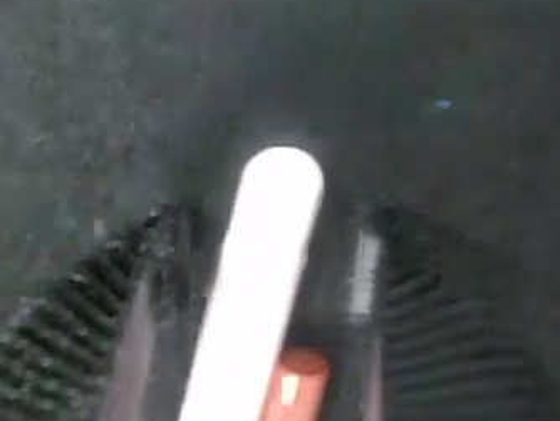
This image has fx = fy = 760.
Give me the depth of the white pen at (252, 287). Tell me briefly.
Depth: 121 millimetres.
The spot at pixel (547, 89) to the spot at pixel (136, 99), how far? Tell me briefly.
Straight line: 61 millimetres.
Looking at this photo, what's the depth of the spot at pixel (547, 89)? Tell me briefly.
113 millimetres from the camera.
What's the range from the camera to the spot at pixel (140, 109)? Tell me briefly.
Estimated at 114 millimetres.
